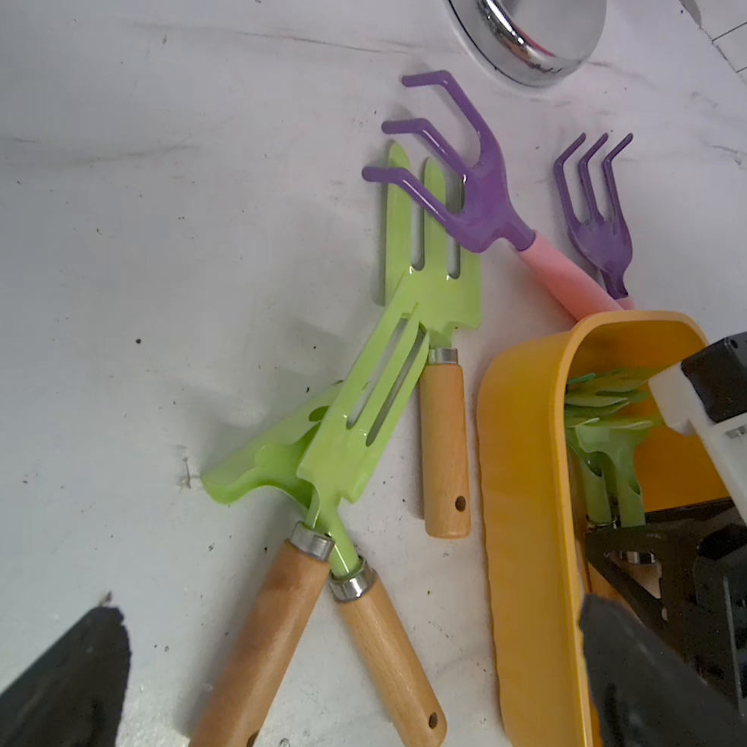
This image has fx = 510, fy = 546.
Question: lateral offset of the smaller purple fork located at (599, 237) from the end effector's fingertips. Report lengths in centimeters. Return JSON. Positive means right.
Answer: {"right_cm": 18.5}

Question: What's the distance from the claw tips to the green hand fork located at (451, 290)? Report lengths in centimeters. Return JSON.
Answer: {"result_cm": 21.2}

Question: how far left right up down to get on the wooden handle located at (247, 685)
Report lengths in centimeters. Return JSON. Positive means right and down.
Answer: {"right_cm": -3.5, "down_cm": 11.2}

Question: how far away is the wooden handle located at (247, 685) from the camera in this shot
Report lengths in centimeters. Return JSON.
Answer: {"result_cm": 19.5}

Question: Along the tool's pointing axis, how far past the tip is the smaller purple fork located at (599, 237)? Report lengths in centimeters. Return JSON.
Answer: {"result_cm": 29.4}

